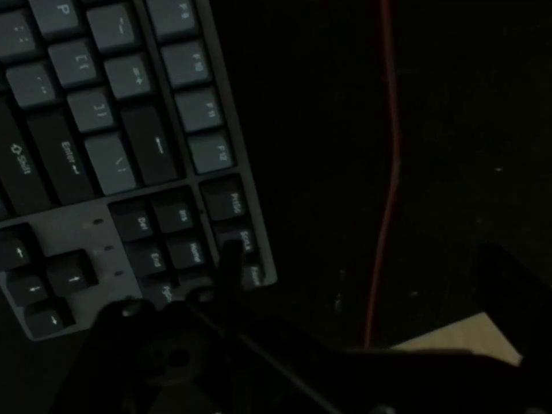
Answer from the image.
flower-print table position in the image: Flower-print table not visible
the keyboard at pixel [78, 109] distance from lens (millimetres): 166
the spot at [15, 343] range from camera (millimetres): 230
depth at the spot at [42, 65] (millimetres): 159
